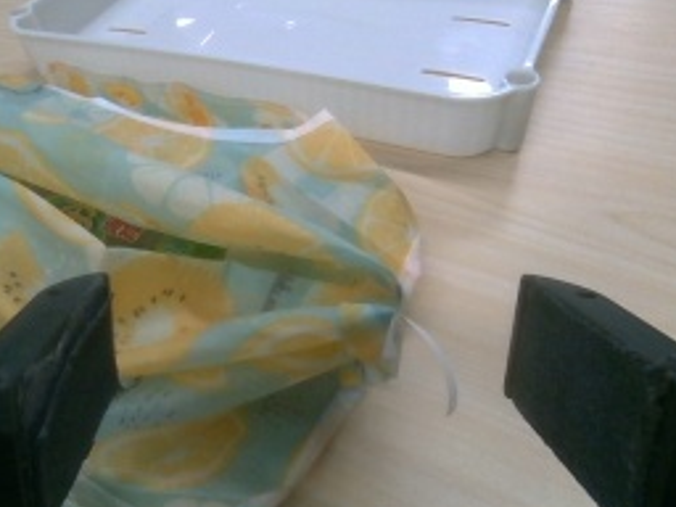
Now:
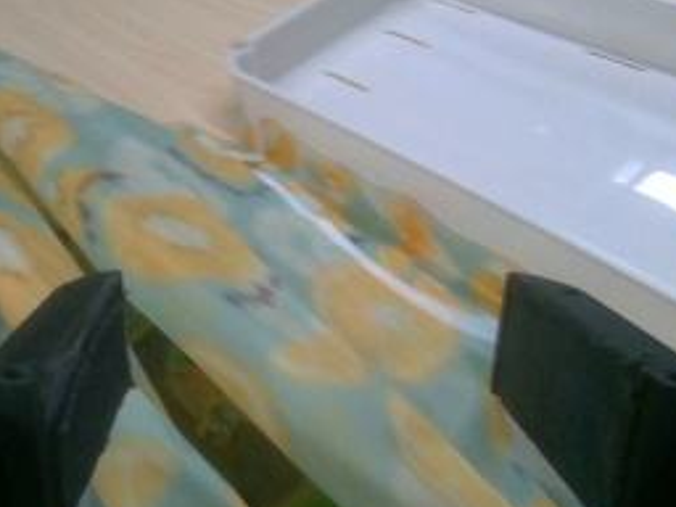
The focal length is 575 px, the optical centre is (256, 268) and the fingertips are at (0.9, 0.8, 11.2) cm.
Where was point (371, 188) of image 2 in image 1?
[150, 88]
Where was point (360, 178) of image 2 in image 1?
[139, 83]
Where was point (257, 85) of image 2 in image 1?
[37, 35]
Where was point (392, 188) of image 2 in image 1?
[166, 81]
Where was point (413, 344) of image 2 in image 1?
[176, 152]
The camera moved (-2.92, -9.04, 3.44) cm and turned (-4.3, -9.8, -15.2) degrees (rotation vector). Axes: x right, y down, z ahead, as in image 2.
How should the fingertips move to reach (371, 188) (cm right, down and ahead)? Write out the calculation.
Match in image 1: (150, 88)
Lens distortion: small
With the camera's turn undone = (150, 88) rotated by (4.3, 9.8, 15.2) degrees = (304, 33)
Parallax in y = 33 - 188 = -155 px
Pixels from centre = 33 - 268 = -235 px
Depth = (focal length * move down - pixels from centre * move ahead) / parallax = (575 * (-9.04) - (-235) * 3.44) / (-155) = (-5198 - (-808.4)) / (-155) = -4389.6 / (-155) = 28.3 cm
Right of the camera = (x - centre x) * depth / focal length = (371 - 256) * 28.3 / 575 = 5.7 cm
Down from the camera = (y - centre y) * depth / focal length = (188 - 268) * 28.3 / 575 = -3.9 cm
From the fingertips = (right, down, depth) - fingertips = (5.7, -3.9, 28.3) - (0.9, 0.8, 11.2) = (4.8, -4.7, 17.1) cm
Would closing now pinch that exact spot? no
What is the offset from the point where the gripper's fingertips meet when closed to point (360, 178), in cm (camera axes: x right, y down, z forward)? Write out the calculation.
Match in image 1: (139, 83)
Lens distortion: small
With the camera's turn undone = (139, 83) rotated by (4.3, 9.8, 15.2) degrees = (295, 25)
Parallax in y = 25 - 178 = -153 px
Pixels from centre = 25 - 268 = -243 px
Depth = (focal length * move down - pixels from centre * move ahead) / parallax = (575 * (-9.04) - (-243) * 3.44) / (-153) = (-5198 - (-835.92)) / (-153) = -4362.08 / (-153) = 28.5 cm
Right of the camera = (x - centre x) * depth / focal length = (360 - 256) * 28.5 / 575 = 5.2 cm
Down from the camera = (y - centre y) * depth / focal length = (178 - 268) * 28.5 / 575 = -4.5 cm
From the fingertips = (right, down, depth) - fingertips = (5.2, -4.5, 28.5) - (0.9, 0.8, 11.2) = (4.3, -5.3, 17.3) cm
Would closing now pinch that exact spot? no
